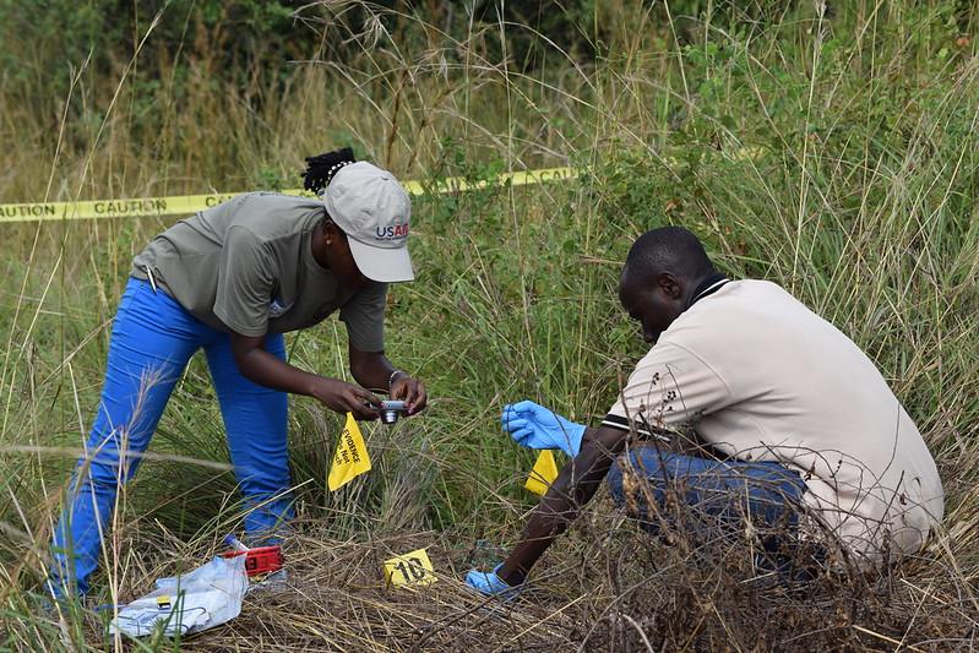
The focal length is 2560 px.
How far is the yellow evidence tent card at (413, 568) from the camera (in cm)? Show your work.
Edges: (385, 579), (432, 564)
Physical span across the line of sight ≈ 14.5 cm
Span in pixels = √((432 − 385)² + (579 − 564)²) = 49 px
Depth = focal length × physical span / span in pixels = 2560 × 14.5 / 49 = 757.6 cm
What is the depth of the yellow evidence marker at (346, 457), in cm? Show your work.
Edges: (352, 415), (328, 490)
Physical span across the line of sight ≈ 23.9 cm
Span in pixels = √((352 − 328)² + (490 − 415)²) = 79 px
Depth = focal length × physical span / span in pixels = 2560 × 23.9 / 79 = 774.5 cm
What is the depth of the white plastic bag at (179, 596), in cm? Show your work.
Edges: (110, 633), (248, 577)
Physical span across the line of sight ≈ 40.0 cm
Span in pixels = √((248 − 110)² + (633 − 577)²) = 149 px
Depth = focal length × physical span / span in pixels = 2560 × 40.0 / 149 = 687.2 cm
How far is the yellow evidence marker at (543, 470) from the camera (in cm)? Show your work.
Edges: (552, 451), (532, 493)
Physical span across the line of sight ≈ 14.1 cm
Span in pixels = √((552 − 532)² + (493 − 451)²) = 47 px
Depth = focal length × physical span / span in pixels = 2560 × 14.1 / 47 = 768.0 cm
